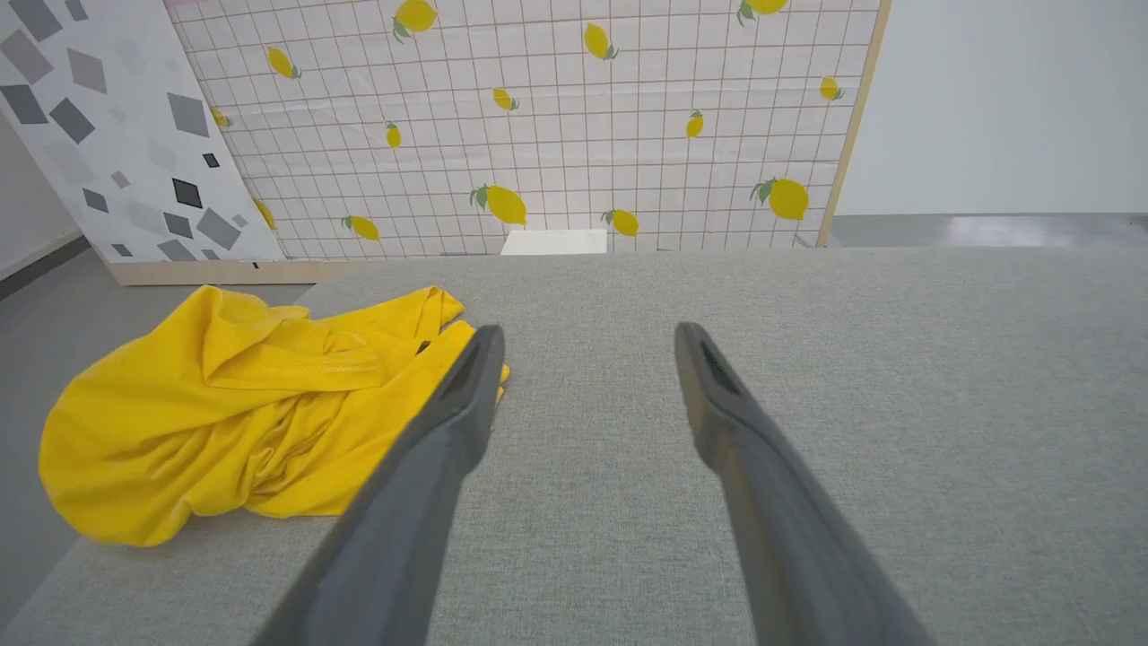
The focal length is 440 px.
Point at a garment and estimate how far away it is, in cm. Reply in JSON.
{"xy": [245, 411], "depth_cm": 21.7}
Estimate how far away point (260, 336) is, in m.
0.233
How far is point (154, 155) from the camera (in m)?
0.917
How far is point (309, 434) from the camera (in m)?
0.233
